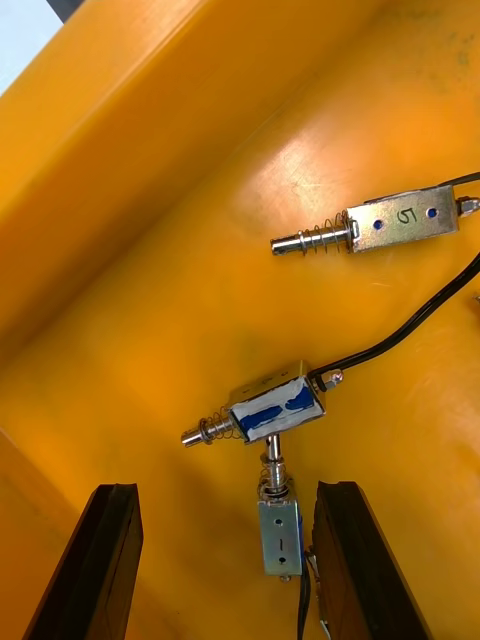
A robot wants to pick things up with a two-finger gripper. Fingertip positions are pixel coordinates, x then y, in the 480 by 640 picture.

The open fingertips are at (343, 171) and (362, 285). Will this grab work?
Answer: Yes

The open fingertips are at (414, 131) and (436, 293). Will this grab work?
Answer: Yes

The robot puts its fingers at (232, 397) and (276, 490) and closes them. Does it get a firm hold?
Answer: No

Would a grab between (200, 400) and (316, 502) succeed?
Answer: No

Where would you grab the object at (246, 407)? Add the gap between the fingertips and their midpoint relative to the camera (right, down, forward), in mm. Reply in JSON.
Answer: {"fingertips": [[233, 356], [283, 451]], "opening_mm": 39, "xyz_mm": [10, 33, 138]}

